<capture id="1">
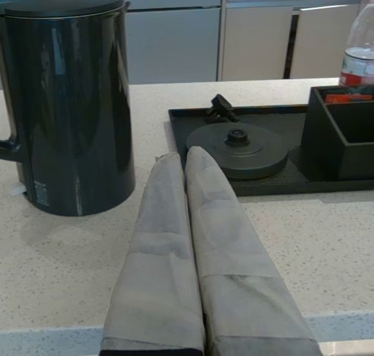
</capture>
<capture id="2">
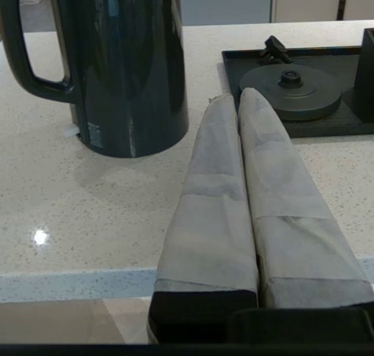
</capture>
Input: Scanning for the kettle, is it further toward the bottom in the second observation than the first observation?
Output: no
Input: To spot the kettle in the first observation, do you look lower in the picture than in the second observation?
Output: yes
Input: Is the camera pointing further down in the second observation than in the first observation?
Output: yes
